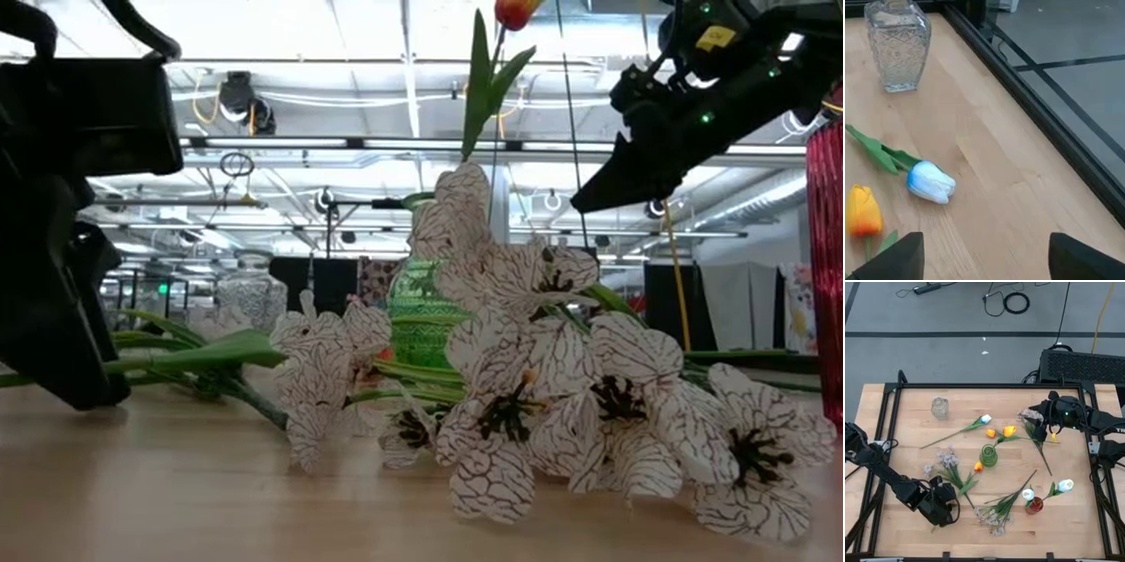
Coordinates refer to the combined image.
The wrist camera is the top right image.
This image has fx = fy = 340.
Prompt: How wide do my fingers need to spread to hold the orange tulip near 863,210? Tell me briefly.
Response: 2.8 centimeters wide.

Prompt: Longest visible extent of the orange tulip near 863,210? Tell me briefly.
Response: close to 4.2 centimeters

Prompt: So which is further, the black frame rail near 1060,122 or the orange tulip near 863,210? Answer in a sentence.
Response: It would be the black frame rail.

